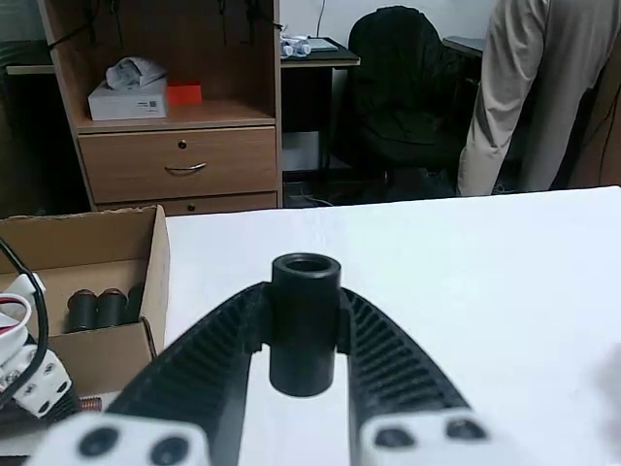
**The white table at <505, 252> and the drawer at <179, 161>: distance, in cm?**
76.3

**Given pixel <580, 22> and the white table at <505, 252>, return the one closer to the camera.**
white table at <505, 252>

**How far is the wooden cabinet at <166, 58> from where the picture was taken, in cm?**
108.5

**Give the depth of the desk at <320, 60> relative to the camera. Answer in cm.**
119.1

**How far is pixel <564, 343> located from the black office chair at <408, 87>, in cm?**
122.5

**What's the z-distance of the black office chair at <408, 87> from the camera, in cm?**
138.9

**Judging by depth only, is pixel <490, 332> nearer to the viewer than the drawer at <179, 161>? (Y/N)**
Y

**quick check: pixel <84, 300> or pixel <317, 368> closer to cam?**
pixel <317, 368>

